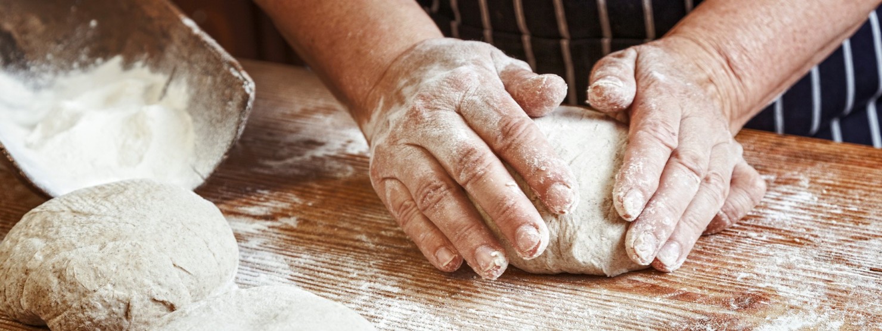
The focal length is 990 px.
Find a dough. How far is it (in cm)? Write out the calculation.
Pixel: (595, 207)
Opposite edges: (578, 272), (587, 110)
Span in the image = sqrt((587 - 578)**2 + (272 - 110)**2) = 162 px
Actual span ~ 11.5 cm
Distance = focal length * actual span / span in the image = 990 * 11.5 / 162 = 70.3 cm
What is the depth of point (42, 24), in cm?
91.8
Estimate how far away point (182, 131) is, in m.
0.84
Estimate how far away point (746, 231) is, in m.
0.76
